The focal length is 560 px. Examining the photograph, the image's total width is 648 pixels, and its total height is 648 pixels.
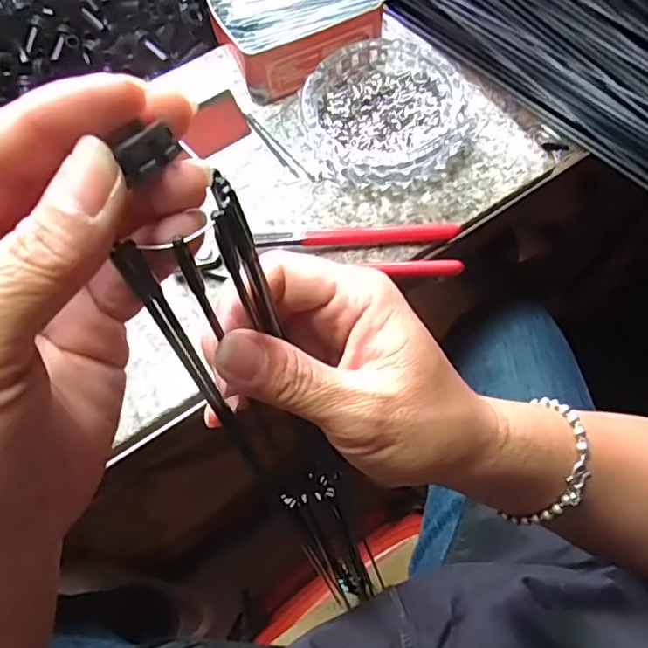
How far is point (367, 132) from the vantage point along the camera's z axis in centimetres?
42.6

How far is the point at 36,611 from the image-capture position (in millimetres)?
158

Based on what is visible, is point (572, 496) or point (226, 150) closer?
point (572, 496)

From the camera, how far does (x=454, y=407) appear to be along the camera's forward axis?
201mm

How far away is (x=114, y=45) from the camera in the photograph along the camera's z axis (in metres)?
0.479

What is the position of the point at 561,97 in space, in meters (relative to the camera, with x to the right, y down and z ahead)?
(0.192, -0.184, 0.457)

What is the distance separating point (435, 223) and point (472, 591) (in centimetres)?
25.9

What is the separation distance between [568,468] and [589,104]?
1.111 ft

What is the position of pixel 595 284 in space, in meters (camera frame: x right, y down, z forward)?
(0.491, -0.072, 1.020)

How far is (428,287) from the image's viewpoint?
120.0cm

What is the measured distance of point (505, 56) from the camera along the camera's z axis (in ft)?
1.561

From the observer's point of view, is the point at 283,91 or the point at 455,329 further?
the point at 455,329

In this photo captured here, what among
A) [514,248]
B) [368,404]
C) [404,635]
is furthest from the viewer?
[514,248]

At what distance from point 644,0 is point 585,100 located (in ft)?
0.288

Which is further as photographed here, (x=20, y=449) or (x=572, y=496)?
(x=572, y=496)

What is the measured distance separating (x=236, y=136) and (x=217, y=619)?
682 mm

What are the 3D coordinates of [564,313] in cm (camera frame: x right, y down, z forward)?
(46.6, -1.9, 109.2)

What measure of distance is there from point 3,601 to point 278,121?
1.273 ft

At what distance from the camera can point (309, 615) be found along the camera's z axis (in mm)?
575

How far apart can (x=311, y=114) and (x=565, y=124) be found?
0.205 meters

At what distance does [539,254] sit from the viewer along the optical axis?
1.063 m

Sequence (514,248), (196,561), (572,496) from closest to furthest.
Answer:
(572,496) → (196,561) → (514,248)

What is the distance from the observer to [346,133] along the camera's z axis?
1.388 ft
